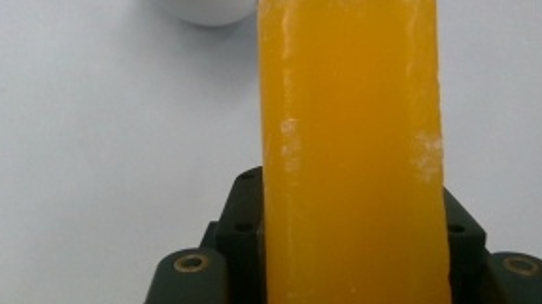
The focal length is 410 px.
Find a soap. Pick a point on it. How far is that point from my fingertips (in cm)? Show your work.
Where the fingertips would meet: at (324, 193), depth ≈ 10.8 cm
Soap: at (348, 76), depth ≈ 7.5 cm
Ahead = object depth - fingertip depth = 7.5 - 10.8 = -3.3 cm
Right of the fingertips ≈ 0.3 cm
Down from the fingertips ≈ -2.0 cm
Distance = √(ahead² + right² + down²) = √((-3.3)² + 0.3² + (-2.0)²) = 3.9 cm
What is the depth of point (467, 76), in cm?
23.1
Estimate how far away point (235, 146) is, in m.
0.22
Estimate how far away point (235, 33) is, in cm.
23.2
